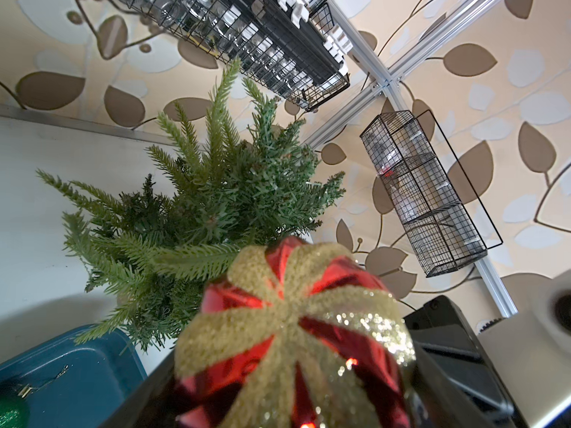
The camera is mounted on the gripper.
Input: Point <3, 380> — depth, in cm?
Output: 29.7 cm.
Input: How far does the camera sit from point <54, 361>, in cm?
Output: 33.3 cm.
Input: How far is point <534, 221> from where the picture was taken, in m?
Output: 0.526 m.
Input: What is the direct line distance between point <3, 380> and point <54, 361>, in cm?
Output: 4.2 cm.
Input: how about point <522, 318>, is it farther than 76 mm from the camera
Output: Yes.
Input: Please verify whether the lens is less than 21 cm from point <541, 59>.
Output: No.
